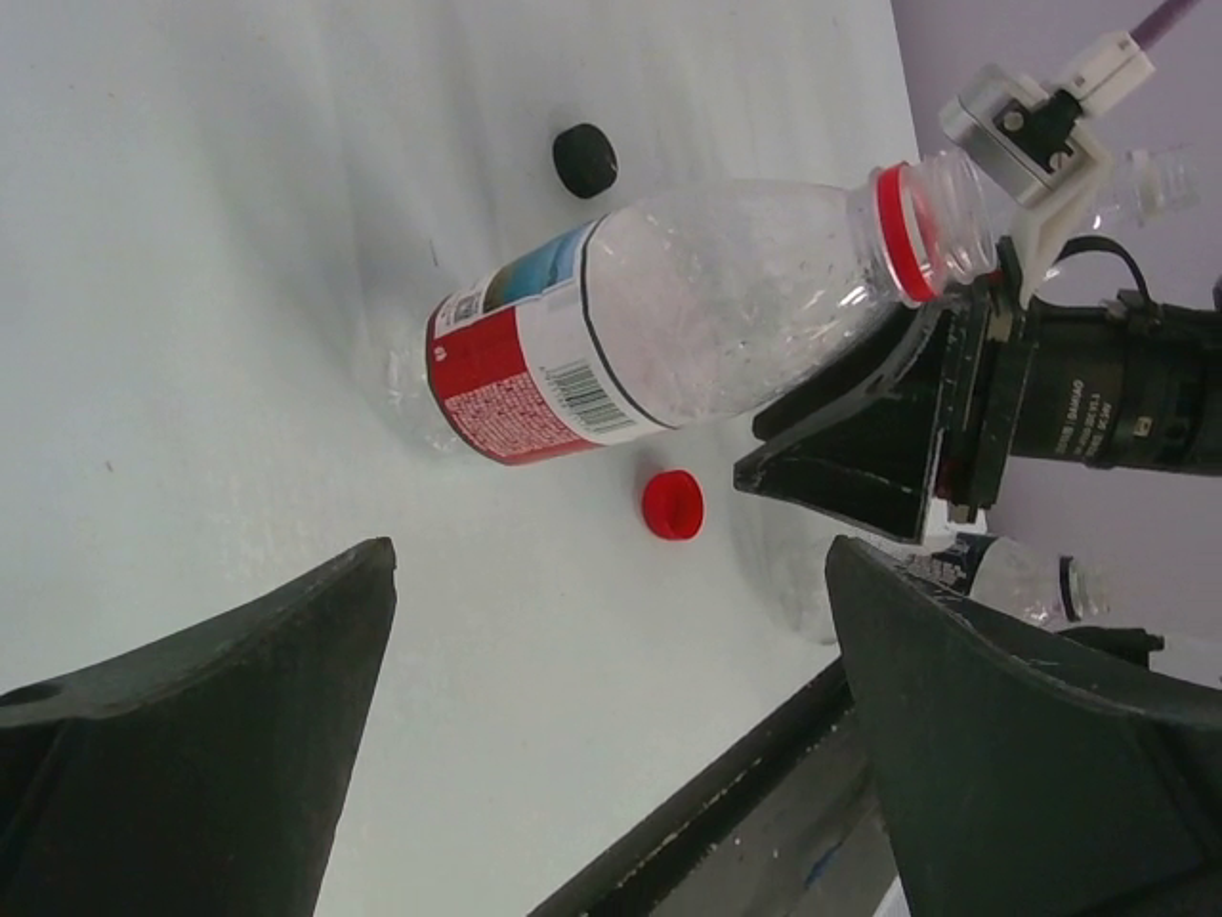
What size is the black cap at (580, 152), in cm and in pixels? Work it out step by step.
Physical span: about 2.9 cm
Opposite edges: (569, 129), (601, 192)
Span in pixels = sqrt((601 - 569)^2 + (192 - 129)^2) = 71 px
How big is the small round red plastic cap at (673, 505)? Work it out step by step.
Physical span: about 3.2 cm
Opposite edges: (673, 470), (673, 539)
Span in pixels = 539 - 470 = 69 px
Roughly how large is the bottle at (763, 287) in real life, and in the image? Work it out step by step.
Physical span: about 18.1 cm
Opposite edges: (378, 380), (989, 234)
Span in pixels = sqrt((989 - 378)^2 + (380 - 234)^2) = 628 px
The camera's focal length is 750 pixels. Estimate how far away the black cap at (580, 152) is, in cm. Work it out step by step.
Depth = focal length * physical span / span in pixels = 750 * 2.9 / 71 = 30.6 cm
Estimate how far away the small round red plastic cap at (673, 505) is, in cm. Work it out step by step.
Depth = focal length * physical span / span in pixels = 750 * 3.2 / 69 = 34.8 cm
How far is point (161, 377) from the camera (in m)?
0.192
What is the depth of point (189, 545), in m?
0.192
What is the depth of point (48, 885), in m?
0.063
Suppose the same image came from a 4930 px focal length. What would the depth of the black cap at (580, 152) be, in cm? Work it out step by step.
Depth = focal length * physical span / span in pixels = 4930 * 2.9 / 71 = 201.4 cm
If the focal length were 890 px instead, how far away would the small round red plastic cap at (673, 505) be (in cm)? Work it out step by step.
Depth = focal length * physical span / span in pixels = 890 * 3.2 / 69 = 41.3 cm
